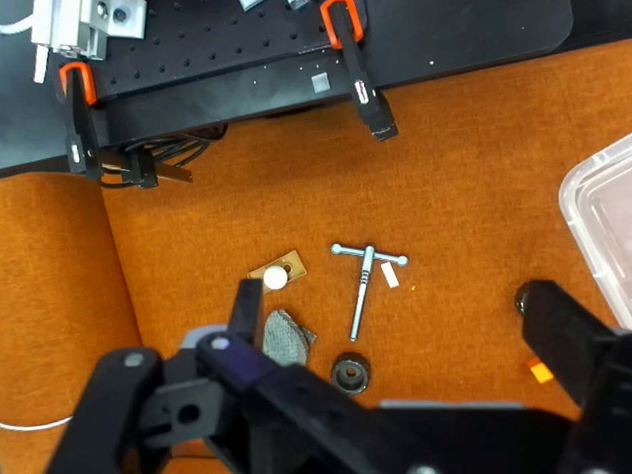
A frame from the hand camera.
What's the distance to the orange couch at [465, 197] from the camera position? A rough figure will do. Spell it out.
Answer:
seventy centimetres
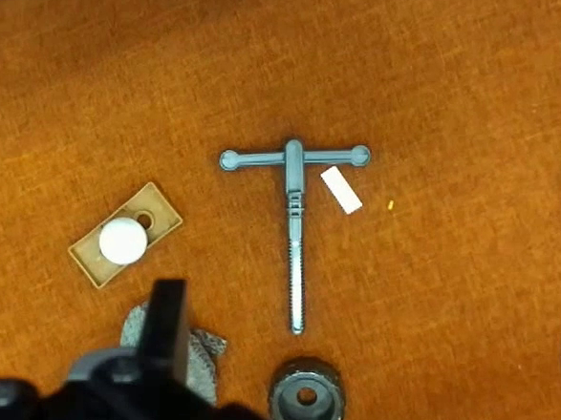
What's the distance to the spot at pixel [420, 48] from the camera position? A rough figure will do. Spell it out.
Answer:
fifty-three centimetres
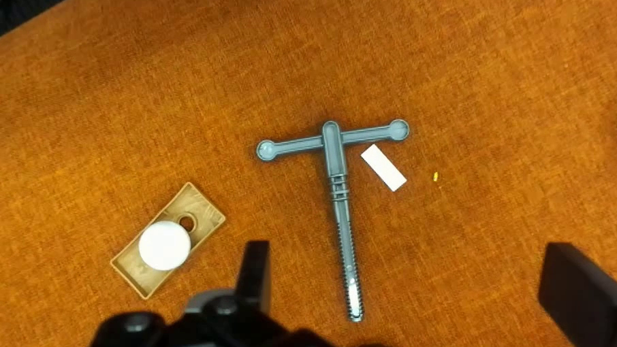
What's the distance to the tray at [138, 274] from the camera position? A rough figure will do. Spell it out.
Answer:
thirty-eight centimetres
